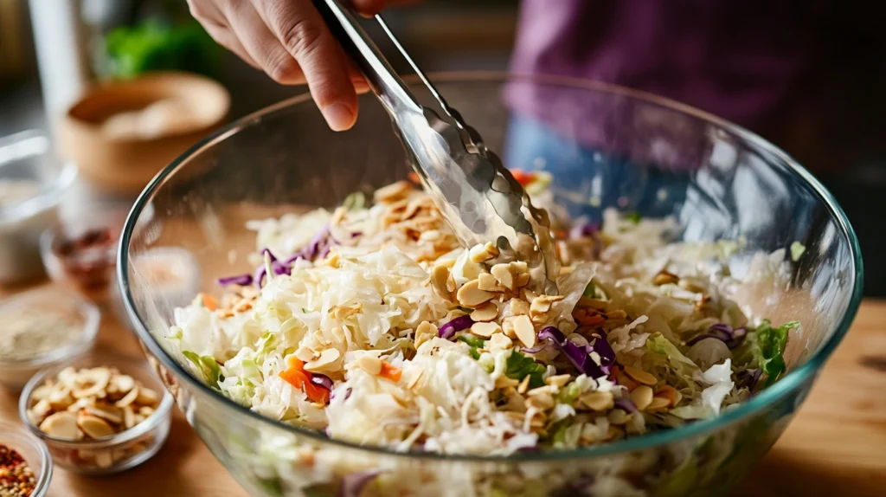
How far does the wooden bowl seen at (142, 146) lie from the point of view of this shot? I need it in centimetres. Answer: Roughly 75.7 cm
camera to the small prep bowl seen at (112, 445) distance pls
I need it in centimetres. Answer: Roughly 50.6 cm
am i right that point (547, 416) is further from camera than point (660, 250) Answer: Nope
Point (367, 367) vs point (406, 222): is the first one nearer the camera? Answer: Yep
